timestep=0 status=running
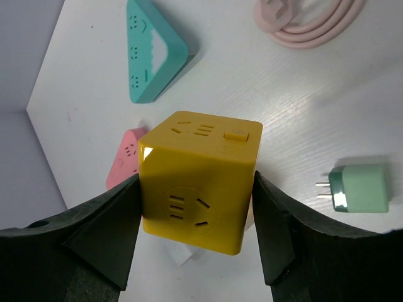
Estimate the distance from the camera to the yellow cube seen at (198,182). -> 120 mm
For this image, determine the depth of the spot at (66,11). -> 524 mm
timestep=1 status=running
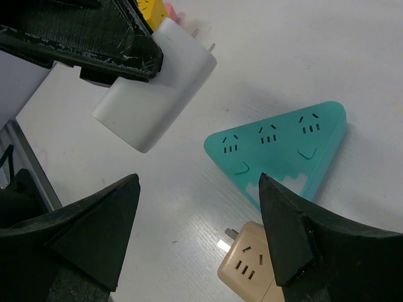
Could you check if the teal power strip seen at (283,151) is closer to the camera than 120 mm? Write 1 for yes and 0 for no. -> 0
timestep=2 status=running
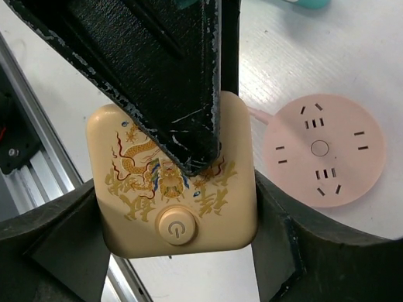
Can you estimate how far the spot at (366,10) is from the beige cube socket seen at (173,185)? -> 306 mm
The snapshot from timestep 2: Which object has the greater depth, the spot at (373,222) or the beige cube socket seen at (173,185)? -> the spot at (373,222)
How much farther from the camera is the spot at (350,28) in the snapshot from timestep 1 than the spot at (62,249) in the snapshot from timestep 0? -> 228 mm
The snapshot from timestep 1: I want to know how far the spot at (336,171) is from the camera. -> 247 mm
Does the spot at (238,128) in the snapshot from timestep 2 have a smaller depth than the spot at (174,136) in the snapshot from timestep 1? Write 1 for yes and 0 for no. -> 1
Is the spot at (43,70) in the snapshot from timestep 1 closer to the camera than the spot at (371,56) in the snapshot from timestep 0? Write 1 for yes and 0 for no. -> 0
